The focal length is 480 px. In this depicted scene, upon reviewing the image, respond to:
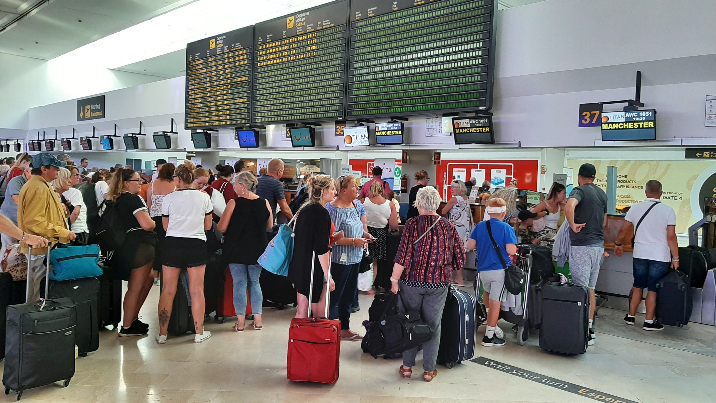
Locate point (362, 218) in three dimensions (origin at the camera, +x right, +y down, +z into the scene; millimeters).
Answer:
(47, 177, 4930)

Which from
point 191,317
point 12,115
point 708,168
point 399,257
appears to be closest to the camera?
point 399,257

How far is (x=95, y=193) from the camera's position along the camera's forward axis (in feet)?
17.5

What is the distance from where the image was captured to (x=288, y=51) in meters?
8.16

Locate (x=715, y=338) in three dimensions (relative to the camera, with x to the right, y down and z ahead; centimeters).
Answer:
(372, 143, 497)

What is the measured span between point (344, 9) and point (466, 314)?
17.3ft

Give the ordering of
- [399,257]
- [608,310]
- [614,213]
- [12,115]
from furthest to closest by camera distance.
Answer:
[12,115]
[614,213]
[608,310]
[399,257]

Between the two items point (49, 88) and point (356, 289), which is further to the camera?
point (49, 88)

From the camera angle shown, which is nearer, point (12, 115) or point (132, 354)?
point (132, 354)

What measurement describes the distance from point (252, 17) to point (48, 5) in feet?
14.5

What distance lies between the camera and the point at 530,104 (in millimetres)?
5977

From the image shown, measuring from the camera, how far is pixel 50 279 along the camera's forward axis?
3719 mm

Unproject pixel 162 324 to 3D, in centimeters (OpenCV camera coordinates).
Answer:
(-178, 112, 434)

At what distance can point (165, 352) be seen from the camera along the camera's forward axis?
13.5 feet

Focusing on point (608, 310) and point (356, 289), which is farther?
point (608, 310)

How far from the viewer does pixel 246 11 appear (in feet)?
33.9

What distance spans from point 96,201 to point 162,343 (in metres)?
1.98

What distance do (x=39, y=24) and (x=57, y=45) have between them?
106 inches

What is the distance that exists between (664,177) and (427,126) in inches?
289

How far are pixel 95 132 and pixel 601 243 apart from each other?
15.0 meters

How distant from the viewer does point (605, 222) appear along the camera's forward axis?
5.98 m

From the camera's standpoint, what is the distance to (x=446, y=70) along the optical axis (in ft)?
20.3

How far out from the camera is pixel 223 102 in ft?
30.7
